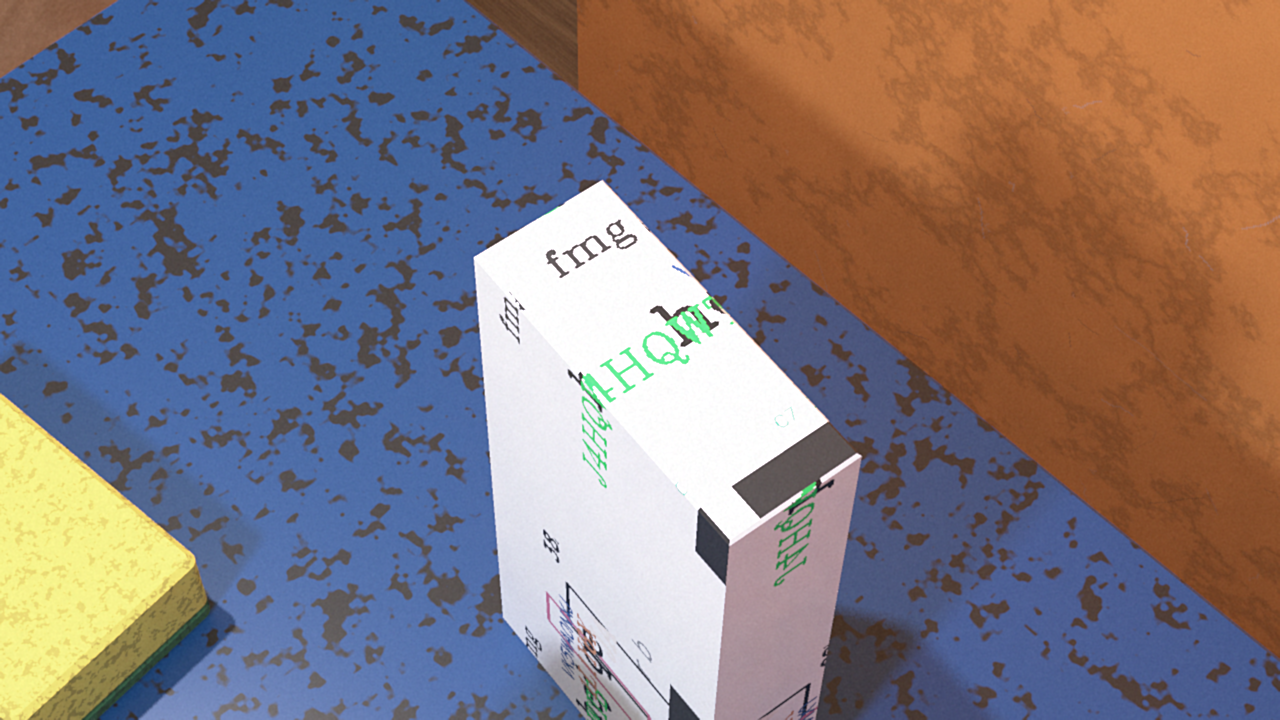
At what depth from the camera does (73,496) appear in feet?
2.246

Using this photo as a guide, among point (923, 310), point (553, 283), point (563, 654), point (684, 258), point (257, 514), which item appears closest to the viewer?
point (553, 283)

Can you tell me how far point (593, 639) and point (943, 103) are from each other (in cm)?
35.4

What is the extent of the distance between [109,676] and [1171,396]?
1.443ft

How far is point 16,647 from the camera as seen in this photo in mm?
659

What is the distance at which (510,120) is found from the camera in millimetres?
803

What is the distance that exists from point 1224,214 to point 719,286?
18.9 cm

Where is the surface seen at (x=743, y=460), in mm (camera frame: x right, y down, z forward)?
(23, 22, 518)

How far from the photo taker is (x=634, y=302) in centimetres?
54.1

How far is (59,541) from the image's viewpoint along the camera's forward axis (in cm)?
67.7

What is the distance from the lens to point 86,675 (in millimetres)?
662

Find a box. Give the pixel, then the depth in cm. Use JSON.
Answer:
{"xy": [653, 480], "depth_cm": 52.6}

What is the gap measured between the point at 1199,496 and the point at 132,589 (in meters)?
0.461

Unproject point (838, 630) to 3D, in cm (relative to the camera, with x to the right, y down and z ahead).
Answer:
(5.8, 8.0, 70.1)

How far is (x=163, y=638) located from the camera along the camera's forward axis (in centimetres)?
68.6

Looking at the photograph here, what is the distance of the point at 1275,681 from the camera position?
69.4cm

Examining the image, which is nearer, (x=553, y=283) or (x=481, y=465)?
(x=553, y=283)

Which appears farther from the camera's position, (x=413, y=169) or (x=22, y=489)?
(x=413, y=169)
